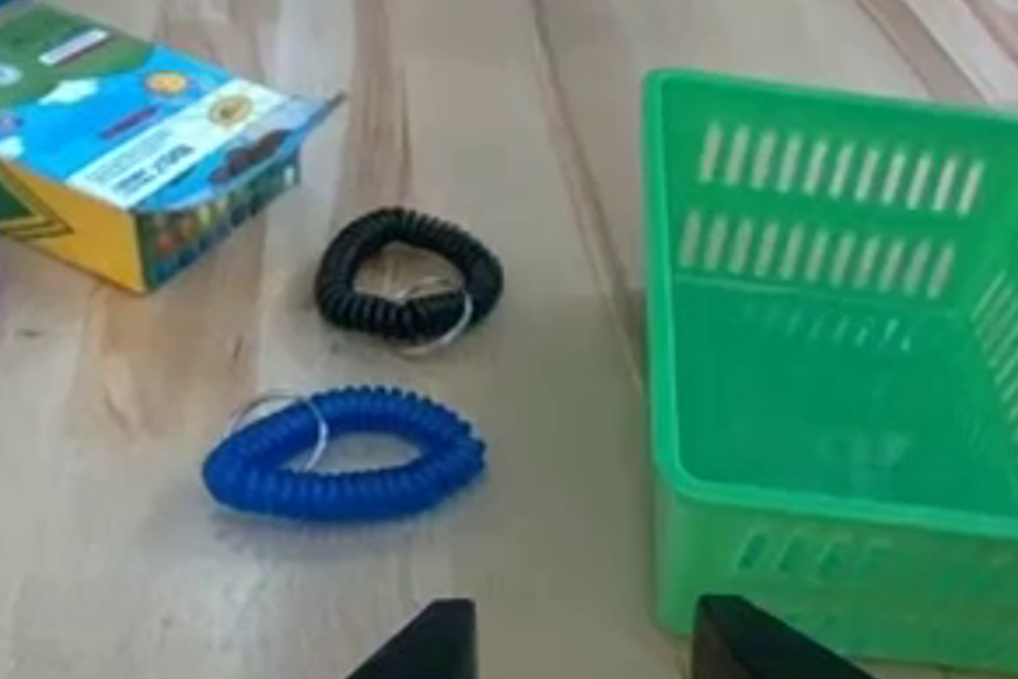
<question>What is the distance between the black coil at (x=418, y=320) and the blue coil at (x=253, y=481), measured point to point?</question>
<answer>The distance is about 6.9 centimetres.</answer>
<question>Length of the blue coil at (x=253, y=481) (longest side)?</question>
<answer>6.1 centimetres.</answer>
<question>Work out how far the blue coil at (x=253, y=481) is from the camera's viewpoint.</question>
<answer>Its depth is about 24.2 centimetres.</answer>
